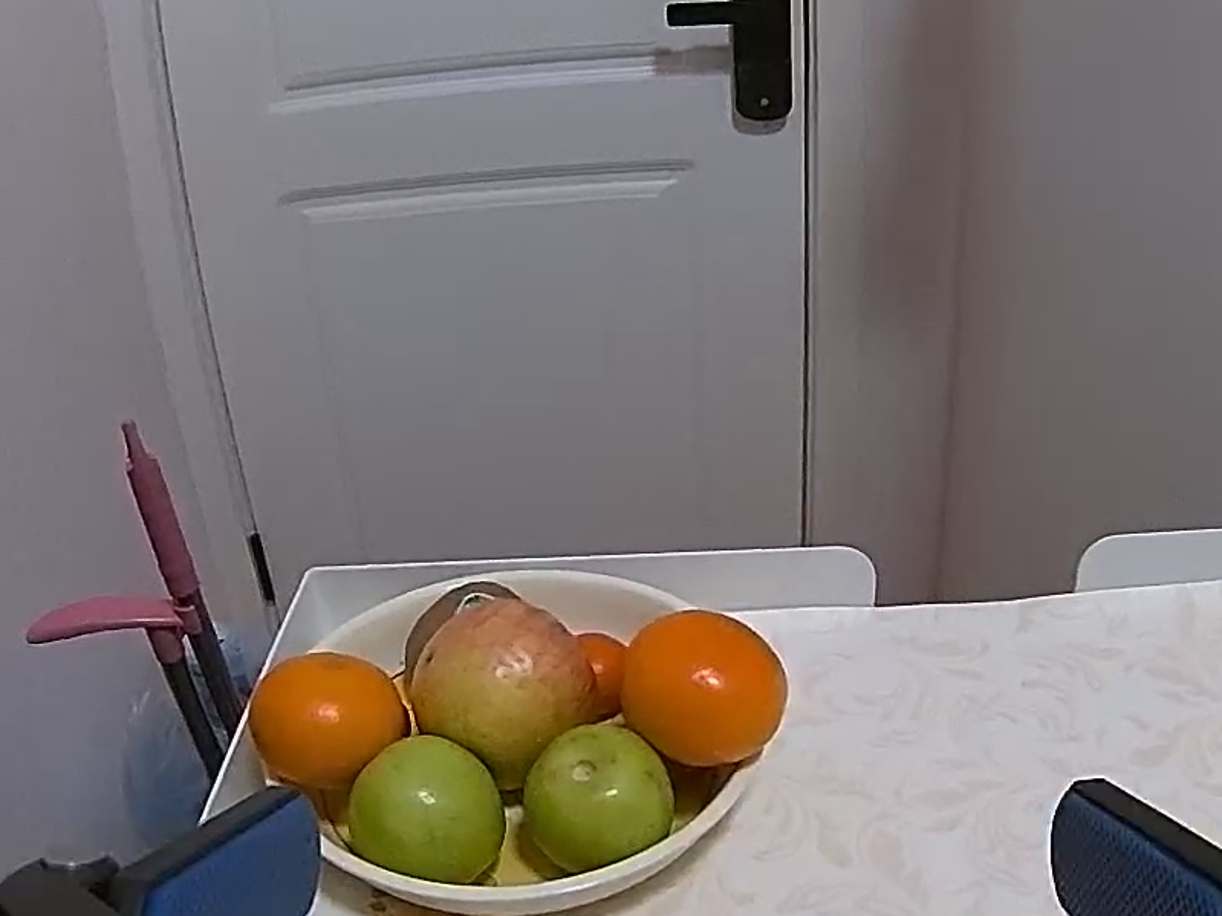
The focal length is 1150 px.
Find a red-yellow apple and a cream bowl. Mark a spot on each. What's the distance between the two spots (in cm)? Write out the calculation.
Red-yellow apple: at (503, 688), depth ≈ 41.0 cm
Cream bowl: at (549, 880), depth ≈ 40.8 cm
Gap in the image plane ≈ 7.3 cm
Depth gap = 41.0 - 40.8 = 0.2 cm
Straight-line distance = √(gap in the image plane² + depth gap²) = √(7.3² + 0.2²) = 7.3 cm
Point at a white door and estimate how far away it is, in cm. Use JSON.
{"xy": [473, 89], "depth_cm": 124.9}
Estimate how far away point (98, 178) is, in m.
1.174
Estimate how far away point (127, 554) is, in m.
1.261
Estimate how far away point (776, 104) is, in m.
1.260
